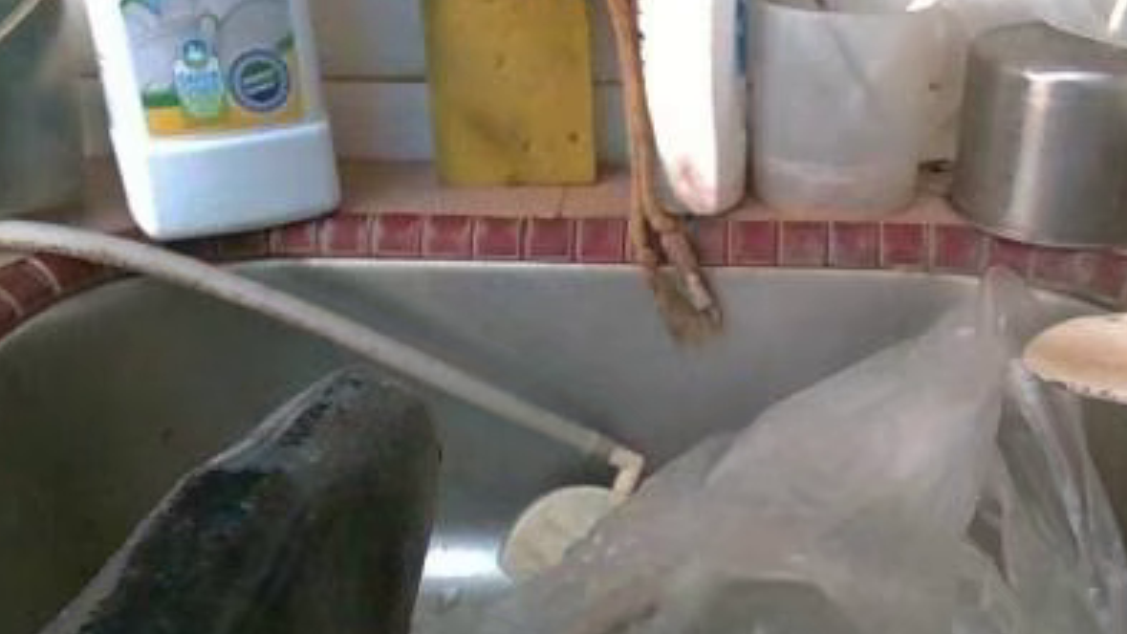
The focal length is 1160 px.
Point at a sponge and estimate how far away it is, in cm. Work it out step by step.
Position in the image: (506, 21)
Edge pixels: (428, 73), (588, 63)
Size in the image = √((588 - 428)² + (73 - 63)²) = 160 px
Actual size ≈ 6.3 cm
Distance = focal length · actual size / size in the image = 1160 · 6.3 / 160 = 45.7 cm
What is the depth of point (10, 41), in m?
0.385
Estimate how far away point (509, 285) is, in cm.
43.4
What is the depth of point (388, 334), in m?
0.441
